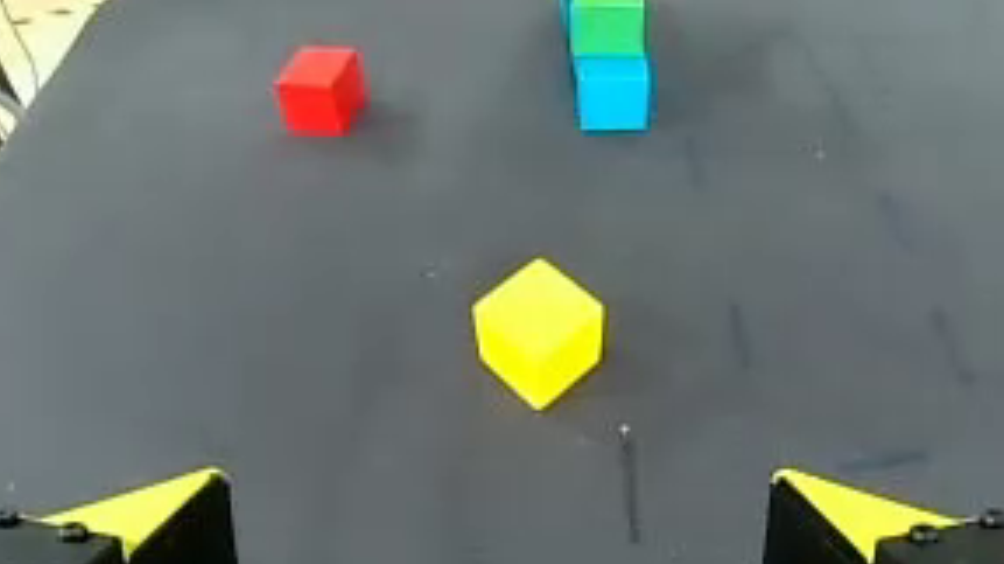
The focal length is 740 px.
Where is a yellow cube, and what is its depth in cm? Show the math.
Location: (540, 327)
Opposite edges: (497, 287), (584, 374)
Size in the image = sqrt((584 - 497)^2 + (374 - 287)^2) = 123 px
Actual size: about 4.0 cm
Depth = focal length * actual size / size in the image = 740 * 4.0 / 123 = 24.1 cm
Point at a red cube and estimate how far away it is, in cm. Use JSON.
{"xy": [320, 89], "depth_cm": 32.0}
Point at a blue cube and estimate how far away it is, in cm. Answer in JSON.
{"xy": [610, 82], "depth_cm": 31.5}
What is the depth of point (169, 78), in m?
0.390
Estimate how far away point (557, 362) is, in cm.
22.9
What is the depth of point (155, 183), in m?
0.328
